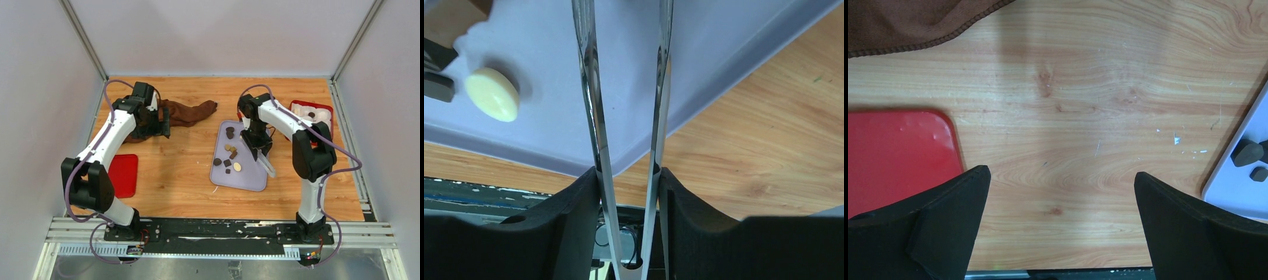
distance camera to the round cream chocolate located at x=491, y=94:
15.0 centimeters
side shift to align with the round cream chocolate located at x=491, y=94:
left 8.2 centimeters
